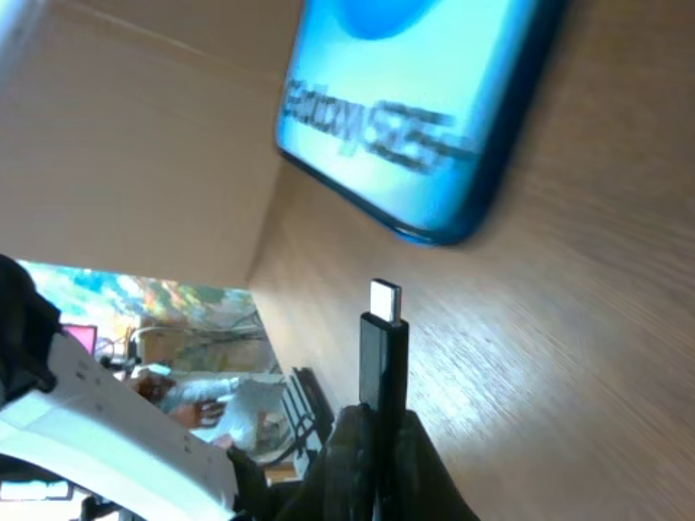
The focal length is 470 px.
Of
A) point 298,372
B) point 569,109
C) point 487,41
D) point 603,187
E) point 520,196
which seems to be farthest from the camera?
point 298,372

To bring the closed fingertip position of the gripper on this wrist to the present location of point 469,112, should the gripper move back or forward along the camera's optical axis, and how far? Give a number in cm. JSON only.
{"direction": "back", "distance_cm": 3.6}

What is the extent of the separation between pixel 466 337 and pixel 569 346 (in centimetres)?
9.9

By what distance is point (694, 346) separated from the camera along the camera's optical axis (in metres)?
0.23

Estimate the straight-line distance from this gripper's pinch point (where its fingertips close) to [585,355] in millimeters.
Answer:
238

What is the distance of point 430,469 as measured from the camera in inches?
2.59

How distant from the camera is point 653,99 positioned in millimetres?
268

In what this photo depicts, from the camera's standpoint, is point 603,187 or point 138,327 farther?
point 138,327

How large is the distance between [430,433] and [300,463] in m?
0.20

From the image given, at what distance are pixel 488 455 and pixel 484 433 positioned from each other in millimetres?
16

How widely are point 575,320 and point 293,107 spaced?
255 mm

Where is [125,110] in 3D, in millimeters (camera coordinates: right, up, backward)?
(-342, 232, -756)

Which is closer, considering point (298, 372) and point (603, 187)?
point (603, 187)

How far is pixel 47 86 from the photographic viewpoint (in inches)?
27.97

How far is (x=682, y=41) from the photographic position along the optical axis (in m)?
0.26

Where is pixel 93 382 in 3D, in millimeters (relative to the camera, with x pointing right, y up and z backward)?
(-165, -80, -320)

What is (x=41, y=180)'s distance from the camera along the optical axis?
766 millimetres

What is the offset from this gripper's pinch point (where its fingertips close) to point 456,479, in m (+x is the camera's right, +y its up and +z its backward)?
(0.079, -0.140, -0.273)

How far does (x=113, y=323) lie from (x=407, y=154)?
2.93 m

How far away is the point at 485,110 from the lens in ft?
0.18

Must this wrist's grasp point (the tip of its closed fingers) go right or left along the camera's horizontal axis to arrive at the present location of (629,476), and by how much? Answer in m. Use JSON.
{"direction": "right", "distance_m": 0.150}

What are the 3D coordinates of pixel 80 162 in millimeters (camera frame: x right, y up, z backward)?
(-417, 154, -772)

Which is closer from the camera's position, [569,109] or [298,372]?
[569,109]

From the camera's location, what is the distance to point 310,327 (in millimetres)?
660

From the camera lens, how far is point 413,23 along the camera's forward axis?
7.0cm

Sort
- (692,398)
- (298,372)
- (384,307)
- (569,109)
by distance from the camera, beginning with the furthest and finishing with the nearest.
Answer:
(298,372)
(569,109)
(692,398)
(384,307)

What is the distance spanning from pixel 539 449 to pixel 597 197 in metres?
0.17
